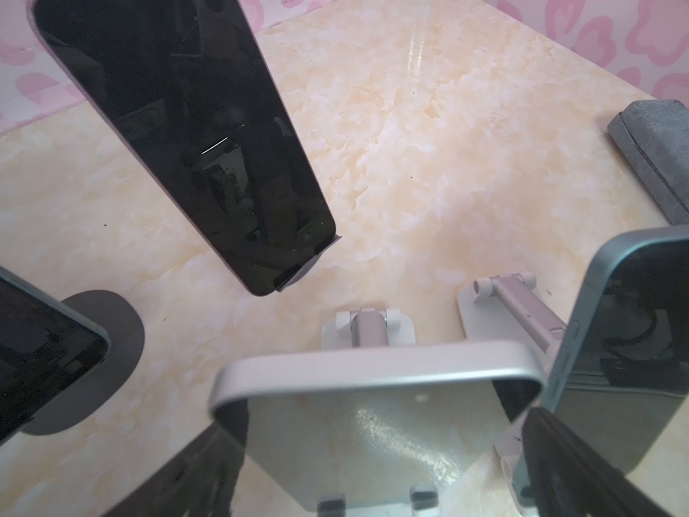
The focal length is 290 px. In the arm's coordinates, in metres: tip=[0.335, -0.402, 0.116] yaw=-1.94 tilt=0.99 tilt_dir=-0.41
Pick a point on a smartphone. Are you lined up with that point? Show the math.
Smartphone: pixel (375, 393)
Where the gripper would land if lowered straight down: (382, 425)
Gap right in the image ≈ -0.004 m
Gap up in the image ≈ 0.004 m
Image right, in the arm's axes = (cos(yaw), sin(yaw)) = (cos(-1.94), sin(-1.94)) = (-0.361, -0.933)
Image up, in the arm's axes = (-sin(yaw), cos(yaw)) = (0.933, -0.361)
Move = gap right × image right + gap up × image up = -0.004 × (-0.361, -0.933) + 0.004 × (0.933, -0.361) = (0.005, 0.002) m
Target = tip + move = (0.335, -0.402) + (0.005, 0.002) = (0.340, -0.400) m
Distance to move = √(0.005² + 0.002²) = 0.005 m
Lined up (within 0.02 m)? 0.005 < 0.02, so yes
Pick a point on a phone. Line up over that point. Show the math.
Phone: pixel (675, 335)
Where the gripper would land if lowered straight down: (382, 425)
Gap right in the image ≈ 0.111 m
Gap up in the image ≈ 0.027 m
Image right, in the arm's axes = (cos(yaw), sin(yaw)) = (cos(-1.94), sin(-1.94)) = (-0.361, -0.933)
Image up, in the arm's axes = (-sin(yaw), cos(yaw)) = (0.933, -0.361)
Move = gap right × image right + gap up × image up = 0.111 × (-0.361, -0.933) + 0.027 × (0.933, -0.361) = (-0.015, -0.113) m
Target = tip + move = (0.335, -0.402) + (-0.015, -0.113) = (0.320, -0.515) m
Distance to move = √((-0.015)² + (-0.113)²) = 0.114 m
Lined up before moving (within 0.02 m)? 0.114 ≥ 0.02, so no
